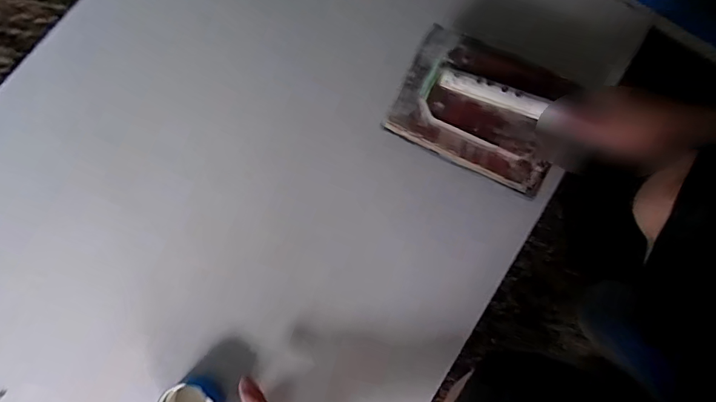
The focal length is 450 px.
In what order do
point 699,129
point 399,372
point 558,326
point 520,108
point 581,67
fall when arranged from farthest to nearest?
1. point 581,67
2. point 558,326
3. point 399,372
4. point 520,108
5. point 699,129

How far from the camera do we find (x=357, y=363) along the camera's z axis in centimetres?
59.4

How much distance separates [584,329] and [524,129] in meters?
0.325

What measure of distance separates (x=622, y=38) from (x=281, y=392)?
2.446 ft

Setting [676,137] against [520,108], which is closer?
[676,137]

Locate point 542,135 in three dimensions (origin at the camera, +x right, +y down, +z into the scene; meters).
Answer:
(0.227, -0.081, 0.556)

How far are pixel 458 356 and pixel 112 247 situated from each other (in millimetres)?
573

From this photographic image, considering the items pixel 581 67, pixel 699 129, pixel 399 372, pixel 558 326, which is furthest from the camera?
pixel 581 67

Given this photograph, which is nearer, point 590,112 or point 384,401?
point 590,112

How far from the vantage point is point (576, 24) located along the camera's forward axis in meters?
0.745

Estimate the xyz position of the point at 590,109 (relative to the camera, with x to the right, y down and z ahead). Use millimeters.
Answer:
(243, -96, 473)

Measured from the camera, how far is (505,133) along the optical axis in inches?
22.25

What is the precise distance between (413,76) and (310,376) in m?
0.412

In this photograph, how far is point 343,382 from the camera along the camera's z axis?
1.930 ft

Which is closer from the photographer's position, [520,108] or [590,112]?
[590,112]

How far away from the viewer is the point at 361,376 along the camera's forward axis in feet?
1.943

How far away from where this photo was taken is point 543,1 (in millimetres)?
752

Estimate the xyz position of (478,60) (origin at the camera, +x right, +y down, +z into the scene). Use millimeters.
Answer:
(152, -177, 570)

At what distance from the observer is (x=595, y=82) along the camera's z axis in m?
0.736

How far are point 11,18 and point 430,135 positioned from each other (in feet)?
2.126

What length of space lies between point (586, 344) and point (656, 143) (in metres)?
0.341

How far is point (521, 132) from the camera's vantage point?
1.843ft

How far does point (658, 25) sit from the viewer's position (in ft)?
2.416
